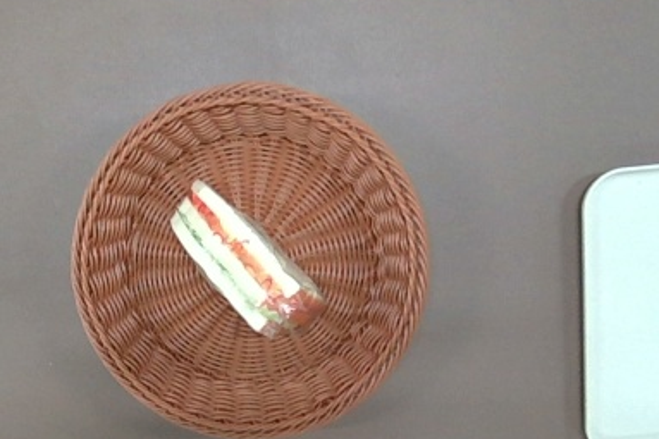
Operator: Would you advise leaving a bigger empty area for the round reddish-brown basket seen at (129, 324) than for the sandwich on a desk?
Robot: yes
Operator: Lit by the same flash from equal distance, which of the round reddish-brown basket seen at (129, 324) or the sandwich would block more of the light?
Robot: the round reddish-brown basket
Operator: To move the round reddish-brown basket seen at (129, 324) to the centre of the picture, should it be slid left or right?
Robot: right
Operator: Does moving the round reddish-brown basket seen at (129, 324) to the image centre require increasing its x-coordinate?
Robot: yes
